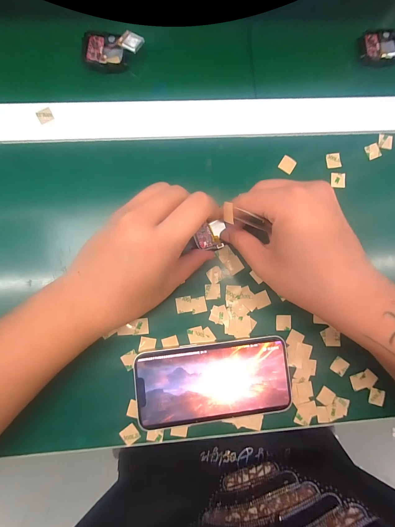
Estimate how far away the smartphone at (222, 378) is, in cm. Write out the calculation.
Edges: (135, 392), (288, 372)
Real size parallel to the image plane ≈ 14.8 cm
Apparent size = √((288 - 135)² + (392 - 372)²) = 154 px
Focal length ≈ 240 px
Depth = focal length × real size / apparent size = 240 × 14.8 / 154 = 23.1 cm
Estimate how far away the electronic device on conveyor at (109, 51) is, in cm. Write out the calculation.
Edges: (83, 45), (144, 42)
Real size parallel to the image plane ≈ 6.3 cm
Apparent size = √((144 - 83)² + (45 - 42)²) = 61 px
Depth = focal length × real size / apparent size = 240 × 6.3 / 61 = 24.8 cm
